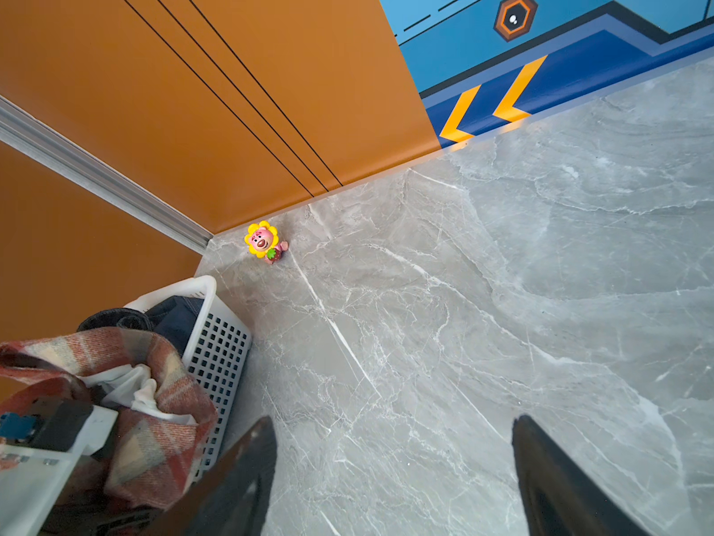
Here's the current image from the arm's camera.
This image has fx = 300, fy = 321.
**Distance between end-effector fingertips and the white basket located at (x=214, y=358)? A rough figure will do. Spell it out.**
thirty-eight centimetres

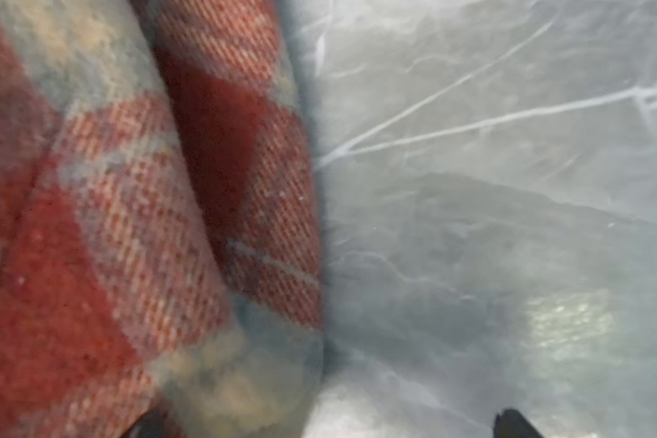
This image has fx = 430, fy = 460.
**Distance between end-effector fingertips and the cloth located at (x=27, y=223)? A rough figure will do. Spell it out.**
eight centimetres

